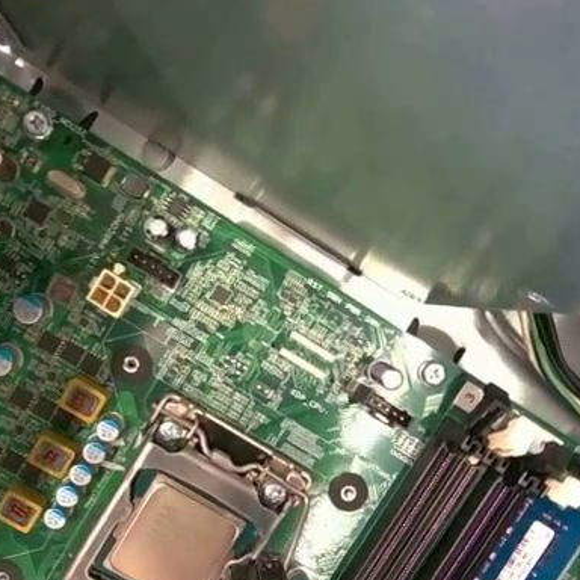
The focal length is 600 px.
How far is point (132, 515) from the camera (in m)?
0.171
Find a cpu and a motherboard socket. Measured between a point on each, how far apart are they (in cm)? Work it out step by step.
Cpu: at (177, 547), depth ≈ 17.3 cm
Motherboard socket: at (192, 521), depth ≈ 17.2 cm
Gap in the image plane ≈ 0.9 cm
Depth gap = 17.3 - 17.2 = 0.1 cm
Straight-line distance = √(gap in the image plane² + depth gap²) = √(0.9² + 0.1²) = 0.9 cm
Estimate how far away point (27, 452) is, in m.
0.174
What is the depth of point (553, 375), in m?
0.172
